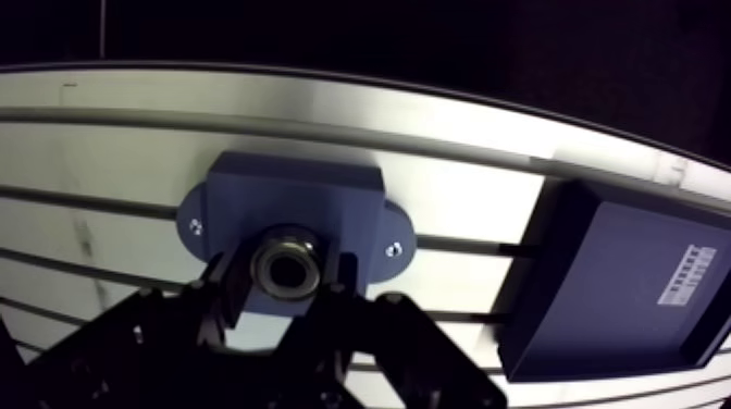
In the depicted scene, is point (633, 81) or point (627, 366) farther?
point (627, 366)

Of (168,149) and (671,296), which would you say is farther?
(671,296)

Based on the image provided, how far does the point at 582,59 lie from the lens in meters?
0.168

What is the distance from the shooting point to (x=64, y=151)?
18.0cm

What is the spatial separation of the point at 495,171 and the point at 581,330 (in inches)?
5.33

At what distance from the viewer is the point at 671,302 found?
236 mm

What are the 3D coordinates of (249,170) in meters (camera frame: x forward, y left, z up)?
(0.170, 0.047, 0.019)

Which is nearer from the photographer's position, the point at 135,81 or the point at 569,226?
the point at 135,81

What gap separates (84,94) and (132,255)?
3.72 inches

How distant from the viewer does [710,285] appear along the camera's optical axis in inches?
9.12

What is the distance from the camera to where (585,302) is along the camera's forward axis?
0.230 metres

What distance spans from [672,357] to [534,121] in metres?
0.250

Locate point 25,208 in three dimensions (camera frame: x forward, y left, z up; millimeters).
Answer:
(195, 206, 5)

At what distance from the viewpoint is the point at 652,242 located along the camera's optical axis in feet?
0.688

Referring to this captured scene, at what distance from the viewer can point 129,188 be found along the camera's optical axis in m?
0.192

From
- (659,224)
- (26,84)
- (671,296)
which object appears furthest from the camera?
(671,296)

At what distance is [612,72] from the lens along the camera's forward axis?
170mm

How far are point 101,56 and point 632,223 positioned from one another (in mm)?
296

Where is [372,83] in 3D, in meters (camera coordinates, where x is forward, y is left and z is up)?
(0.175, -0.005, 0.057)

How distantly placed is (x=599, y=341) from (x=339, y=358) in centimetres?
22.5

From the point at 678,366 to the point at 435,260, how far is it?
24.2 cm

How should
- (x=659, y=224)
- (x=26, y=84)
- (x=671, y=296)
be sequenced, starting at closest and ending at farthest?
(x=26, y=84) < (x=659, y=224) < (x=671, y=296)

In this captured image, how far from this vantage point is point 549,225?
0.207 m
